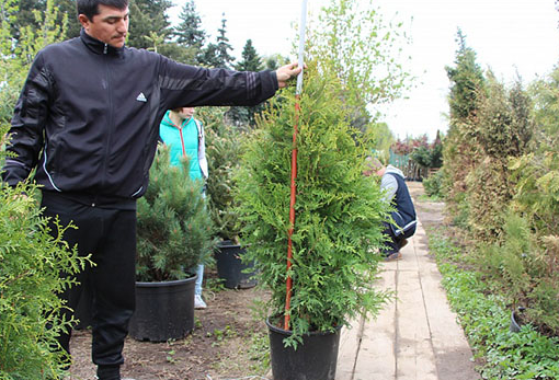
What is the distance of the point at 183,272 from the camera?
3945mm

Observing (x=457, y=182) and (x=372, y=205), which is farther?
(x=457, y=182)

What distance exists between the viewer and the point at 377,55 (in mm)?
15611

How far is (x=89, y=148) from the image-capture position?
7.98 feet

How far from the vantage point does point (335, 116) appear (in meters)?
2.97

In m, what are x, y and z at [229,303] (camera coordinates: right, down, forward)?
(-0.49, 1.12, 4.90)

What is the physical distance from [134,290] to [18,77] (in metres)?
3.72

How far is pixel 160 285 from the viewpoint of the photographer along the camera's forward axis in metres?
3.73

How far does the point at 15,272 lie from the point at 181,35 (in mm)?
35199

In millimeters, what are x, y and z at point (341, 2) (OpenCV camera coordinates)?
(1884, -5691, 15017)

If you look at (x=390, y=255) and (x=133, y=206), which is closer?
(x=133, y=206)

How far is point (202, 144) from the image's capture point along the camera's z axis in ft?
15.6

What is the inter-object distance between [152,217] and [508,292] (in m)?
2.73

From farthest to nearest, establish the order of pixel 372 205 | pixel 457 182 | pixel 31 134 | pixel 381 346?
pixel 457 182 → pixel 381 346 → pixel 372 205 → pixel 31 134

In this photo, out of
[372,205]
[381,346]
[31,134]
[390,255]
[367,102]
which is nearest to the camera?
[31,134]

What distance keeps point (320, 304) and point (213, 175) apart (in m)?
3.02

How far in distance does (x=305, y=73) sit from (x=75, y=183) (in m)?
1.43

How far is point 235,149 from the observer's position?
576 centimetres

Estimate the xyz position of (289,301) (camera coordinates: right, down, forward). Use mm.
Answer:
(63, 668, 2964)

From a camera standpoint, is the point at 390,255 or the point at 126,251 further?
the point at 390,255

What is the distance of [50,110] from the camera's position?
8.03 feet

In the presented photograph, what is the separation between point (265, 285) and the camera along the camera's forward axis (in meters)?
3.16

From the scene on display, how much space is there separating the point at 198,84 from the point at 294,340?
157cm
